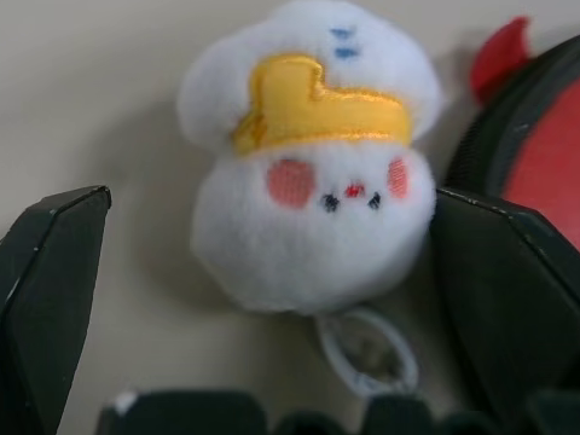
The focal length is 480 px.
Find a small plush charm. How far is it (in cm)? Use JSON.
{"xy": [309, 104], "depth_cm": 9.0}
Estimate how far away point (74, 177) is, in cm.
11.9
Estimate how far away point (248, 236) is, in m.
0.09
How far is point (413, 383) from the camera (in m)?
0.10
